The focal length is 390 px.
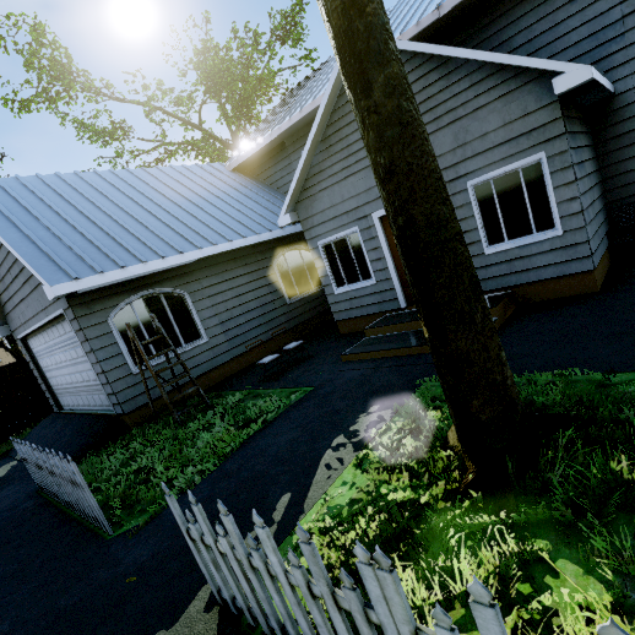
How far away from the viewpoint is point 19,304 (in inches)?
430

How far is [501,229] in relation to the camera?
23.7 feet

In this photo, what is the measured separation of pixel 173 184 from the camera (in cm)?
1272

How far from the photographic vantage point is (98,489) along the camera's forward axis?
21.3ft

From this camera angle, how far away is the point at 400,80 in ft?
9.53

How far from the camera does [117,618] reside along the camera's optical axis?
3.38 m

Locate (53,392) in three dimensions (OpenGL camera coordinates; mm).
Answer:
(-8135, -2370, -12578)

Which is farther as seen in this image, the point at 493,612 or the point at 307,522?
the point at 307,522

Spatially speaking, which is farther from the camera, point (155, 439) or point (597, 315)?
point (155, 439)

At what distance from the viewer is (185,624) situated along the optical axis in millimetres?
3020

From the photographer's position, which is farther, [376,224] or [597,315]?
[376,224]

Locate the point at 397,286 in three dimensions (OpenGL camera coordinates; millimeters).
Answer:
(1877, 705, -8992)

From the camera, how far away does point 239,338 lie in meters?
11.0

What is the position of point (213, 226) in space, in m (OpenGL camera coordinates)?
(-2.82, 2.50, -11.20)

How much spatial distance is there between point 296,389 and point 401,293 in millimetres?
3380

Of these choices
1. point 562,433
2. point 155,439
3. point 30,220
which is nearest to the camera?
point 562,433

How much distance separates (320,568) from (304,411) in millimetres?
4391

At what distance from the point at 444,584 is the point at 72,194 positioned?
12.0m

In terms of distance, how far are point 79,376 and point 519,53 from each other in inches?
505

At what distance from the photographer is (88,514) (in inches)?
212

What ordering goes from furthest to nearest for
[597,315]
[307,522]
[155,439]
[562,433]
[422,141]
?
1. [155,439]
2. [597,315]
3. [307,522]
4. [562,433]
5. [422,141]

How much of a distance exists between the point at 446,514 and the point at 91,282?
7985 millimetres

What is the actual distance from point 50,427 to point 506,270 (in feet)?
39.6
